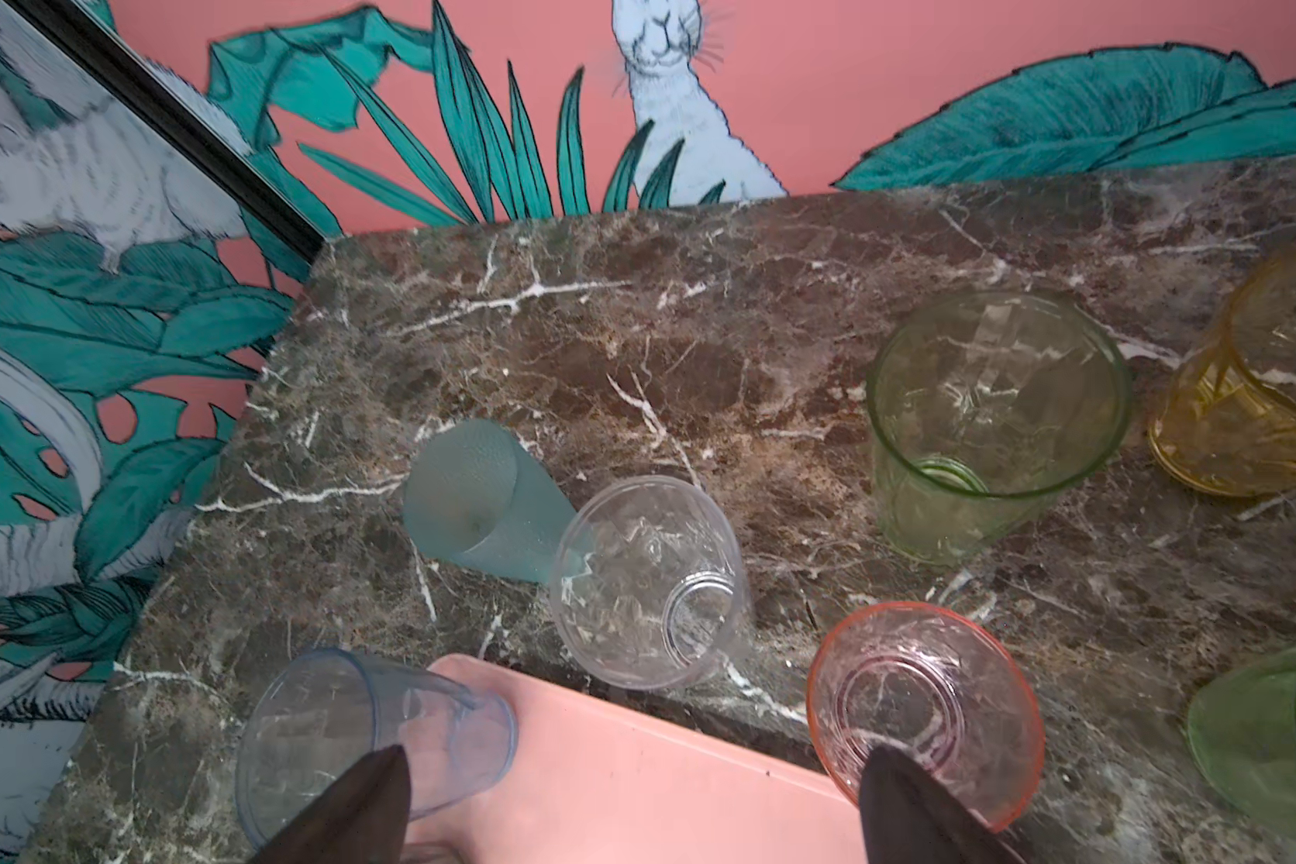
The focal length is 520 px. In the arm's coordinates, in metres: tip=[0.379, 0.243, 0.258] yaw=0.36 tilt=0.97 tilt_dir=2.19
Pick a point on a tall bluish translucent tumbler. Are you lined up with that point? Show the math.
Tall bluish translucent tumbler: at (401, 708)
Going straight down, the gripper lands at: (772, 763)
Offset right in the image ≈ -0.160 m
Offset up in the image ≈ 0.024 m
Image right, in the arm's axes = (cos(yaw), sin(yaw)) = (cos(0.36), sin(0.36)) = (0.936, 0.352)
Image up, in the arm's axes = (-sin(yaw), cos(yaw)) = (-0.352, 0.936)
Move = offset right × image right + offset up × image up = -0.160 × (0.936, 0.352) + 0.024 × (-0.352, 0.936) = (-0.158, -0.034) m
Goal = tip + move = (0.379, 0.243) + (-0.158, -0.034) = (0.221, 0.209) m
Distance to move = √((-0.158)² + (-0.034)²) = 0.162 m
Lined up (within 0.02 m)? 0.162 ≥ 0.02, so no
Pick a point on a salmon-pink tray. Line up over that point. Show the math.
Salmon-pink tray: at (644, 824)
Going straight down, the gripper lands at: (772, 763)
Offset right in the image ≈ -0.079 m
Offset up in the image ≈ -0.030 m
Image right, in the arm's axes = (cos(yaw), sin(yaw)) = (cos(0.36), sin(0.36)) = (0.936, 0.352)
Image up, in the arm's axes = (-sin(yaw), cos(yaw)) = (-0.352, 0.936)
Move = offset right × image right + offset up × image up = -0.079 × (0.936, 0.352) + (-0.030) × (-0.352, 0.936) = (-0.063, -0.056) m
Goal = tip + move = (0.379, 0.243) + (-0.063, -0.056) = (0.316, 0.187) m
Distance to move = √((-0.063)² + (-0.056)²) = 0.084 m
Lined up to begin with (within 0.02 m)? 0.084 ≥ 0.02, so no
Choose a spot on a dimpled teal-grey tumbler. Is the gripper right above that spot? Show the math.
Dimpled teal-grey tumbler: at (489, 511)
Going straight down, the gripper lands at: (772, 763)
Offset right in the image ≈ -0.125 m
Offset up in the image ≈ 0.117 m
Image right, in the arm's axes = (cos(yaw), sin(yaw)) = (cos(0.36), sin(0.36)) = (0.936, 0.352)
Image up, in the arm's axes = (-sin(yaw), cos(yaw)) = (-0.352, 0.936)
Move = offset right × image right + offset up × image up = -0.125 × (0.936, 0.352) + 0.117 × (-0.352, 0.936) = (-0.158, 0.066) m
Goal = tip + move = (0.379, 0.243) + (-0.158, 0.066) = (0.221, 0.309) m
Distance to move = √((-0.158)² + 0.066²) = 0.171 m
Lined up (within 0.02 m)? 0.171 ≥ 0.02, so no
